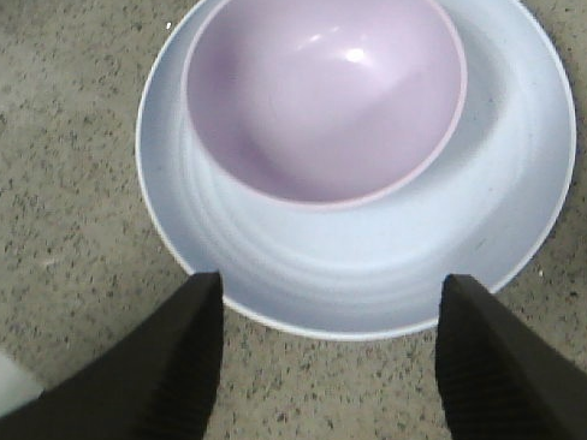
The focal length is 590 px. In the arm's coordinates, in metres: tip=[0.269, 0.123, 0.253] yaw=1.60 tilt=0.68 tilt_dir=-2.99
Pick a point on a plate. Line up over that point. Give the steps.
Plate: pixel (341, 274)
Where the gripper would land: (359, 335)
Gap right in the picture ≈ -0.010 m
Gap up in the picture ≈ 0.030 m
Picture right, in the arm's axes = (cos(yaw), sin(yaw)) = (cos(1.60), sin(1.60)) = (-0.029, 1.000)
Picture up, in the arm's axes = (-sin(yaw), cos(yaw)) = (-1.000, -0.029)
Move = gap right × picture right + gap up × picture up = -0.010 × (-0.029, 1.000) + 0.030 × (-1.000, -0.029) = (-0.030, -0.011) m
Goal = tip + move = (0.269, 0.123) + (-0.030, -0.011) = (0.239, 0.112) m
Distance to move = √((-0.030)² + (-0.011)²) = 0.032 m
Already lined up (within 0.02 m)? 0.032 ≥ 0.02, so no
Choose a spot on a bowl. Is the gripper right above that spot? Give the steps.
Bowl: pixel (325, 72)
Where the gripper would land: (359, 335)
Gap right in the picture ≈ -0.021 m
Gap up in the picture ≈ 0.146 m
Picture right, in the arm's axes = (cos(yaw), sin(yaw)) = (cos(1.60), sin(1.60)) = (-0.029, 1.000)
Picture up, in the arm's axes = (-sin(yaw), cos(yaw)) = (-1.000, -0.029)
Move = gap right × picture right + gap up × picture up = -0.021 × (-0.029, 1.000) + 0.146 × (-1.000, -0.029) = (-0.145, -0.025) m
Goal = tip + move = (0.269, 0.123) + (-0.145, -0.025) = (0.124, 0.098) m
Distance to move = √((-0.145)² + (-0.025)²) = 0.147 m
Lined up (within 0.02 m)? 0.147 ≥ 0.02, so no
